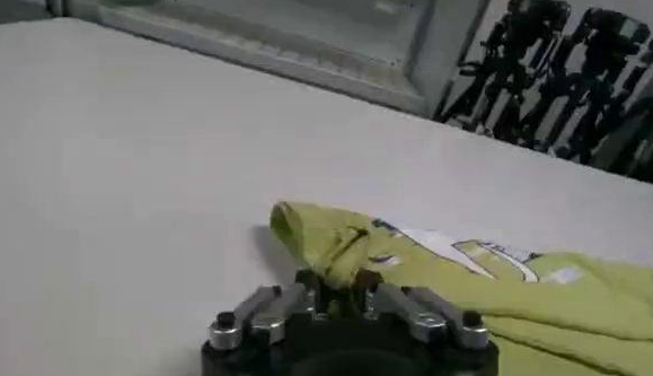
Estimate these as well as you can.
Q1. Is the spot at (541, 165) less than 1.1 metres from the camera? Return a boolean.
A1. true

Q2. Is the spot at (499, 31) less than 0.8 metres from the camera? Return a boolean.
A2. false

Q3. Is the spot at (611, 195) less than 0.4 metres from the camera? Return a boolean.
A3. false

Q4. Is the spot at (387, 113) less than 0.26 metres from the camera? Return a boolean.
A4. false

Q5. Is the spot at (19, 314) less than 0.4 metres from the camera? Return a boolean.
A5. true

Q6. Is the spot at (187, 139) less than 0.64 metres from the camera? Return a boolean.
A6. true

